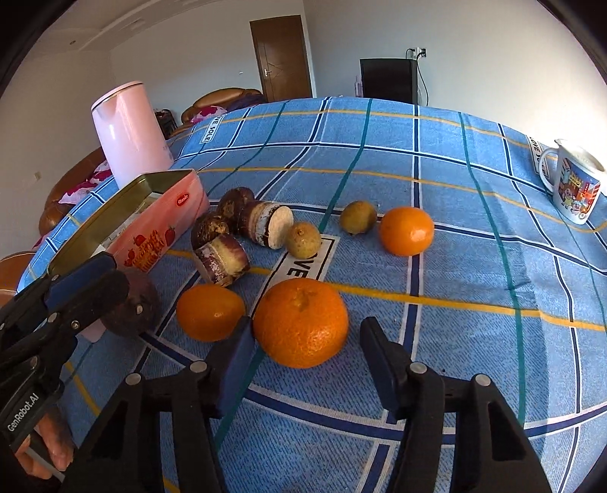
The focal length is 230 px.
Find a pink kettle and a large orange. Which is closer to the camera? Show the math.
Pink kettle: pixel (129, 132), depth ≈ 28.2 cm
Large orange: pixel (300, 321), depth ≈ 9.8 cm
Depths: 9.8 < 28.2
Closer: large orange
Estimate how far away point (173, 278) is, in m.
0.168
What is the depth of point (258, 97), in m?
2.832
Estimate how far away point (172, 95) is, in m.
2.758
